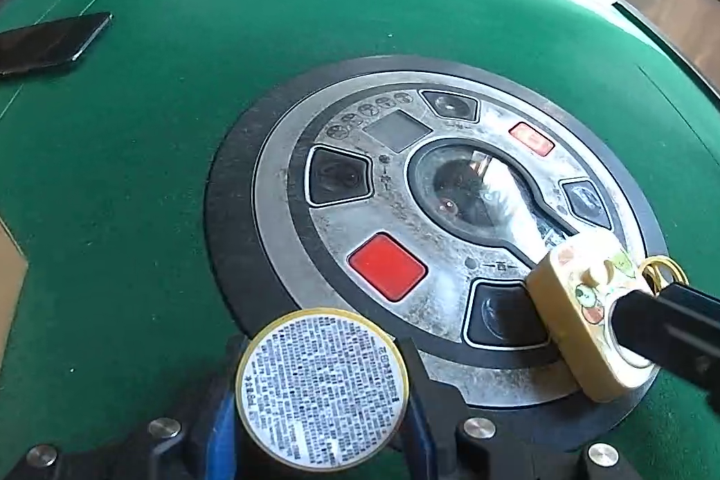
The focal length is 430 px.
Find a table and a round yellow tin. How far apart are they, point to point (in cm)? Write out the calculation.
Table: at (131, 154), depth ≈ 18.1 cm
Round yellow tin: at (322, 387), depth ≈ 9.3 cm
Gap in the image plane ≈ 11.3 cm
Depth gap = 18.1 − 9.3 = 8.8 cm
Distance = √(gap in the image plane² + depth gap²) = √(11.3² + 8.8²) = 14.3 cm
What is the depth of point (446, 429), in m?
0.08
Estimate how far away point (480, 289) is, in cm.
14.9
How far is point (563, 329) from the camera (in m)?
0.13
